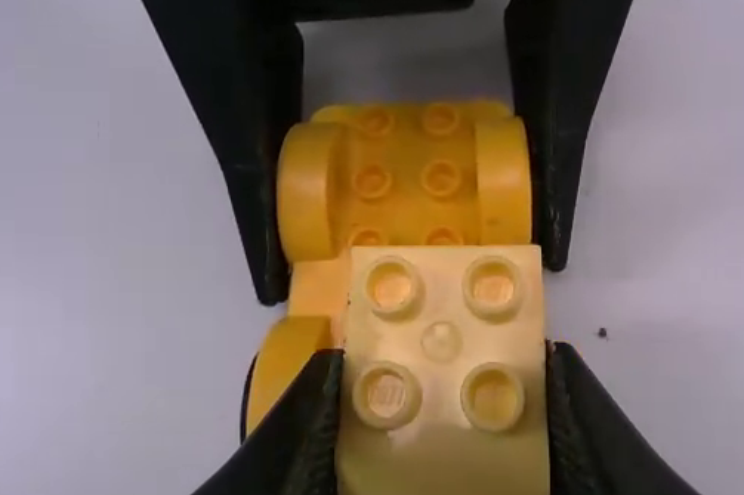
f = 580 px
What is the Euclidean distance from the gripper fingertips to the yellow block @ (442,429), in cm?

0.9 centimetres

